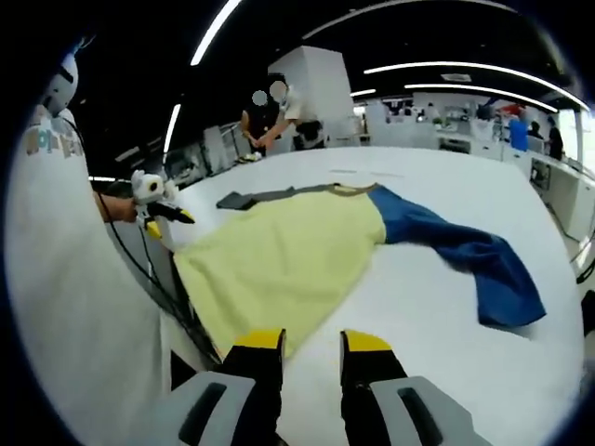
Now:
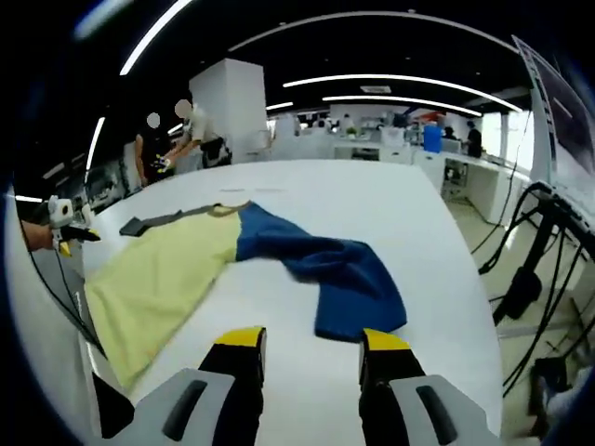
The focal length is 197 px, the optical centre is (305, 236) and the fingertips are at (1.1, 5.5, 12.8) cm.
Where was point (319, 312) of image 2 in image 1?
[479, 302]
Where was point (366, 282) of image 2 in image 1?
[511, 275]
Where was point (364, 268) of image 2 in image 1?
[508, 263]
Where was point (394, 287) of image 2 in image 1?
[532, 282]
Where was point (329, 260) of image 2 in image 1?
[483, 251]
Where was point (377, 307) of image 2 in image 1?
[518, 300]
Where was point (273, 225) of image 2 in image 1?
[413, 210]
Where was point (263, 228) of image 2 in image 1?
[405, 211]
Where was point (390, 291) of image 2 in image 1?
[528, 286]
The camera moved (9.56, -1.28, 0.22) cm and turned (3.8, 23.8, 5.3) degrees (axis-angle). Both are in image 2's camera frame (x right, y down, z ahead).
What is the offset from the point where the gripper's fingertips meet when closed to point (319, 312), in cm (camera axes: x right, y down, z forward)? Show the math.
In image 1: (479, 302)
Lens distortion: too large to triangulate
Depth ≈ 17.6 cm
Right of the camera ≈ 1.3 cm
Down from the camera ≈ 7.2 cm
From the fingertips = (right, down, depth) - fingertips = (1.3, 7.2, 17.6) - (1.1, 5.5, 12.8) = (0.2, 1.7, 4.8) cm
Would the fingertips close on that exact spot? no
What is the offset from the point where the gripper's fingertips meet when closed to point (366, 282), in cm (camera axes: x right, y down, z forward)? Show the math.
In image 1: (511, 275)
Lens distortion: too large to triangulate
Depth ≈ 19.8 cm
Right of the camera ≈ 6.5 cm
Down from the camera ≈ 4.8 cm
From the fingertips = (right, down, depth) - fingertips = (6.5, 4.8, 19.8) - (1.1, 5.5, 12.8) = (5.4, -0.7, 7.0) cm
Would the fingertips close on that exact spot? no
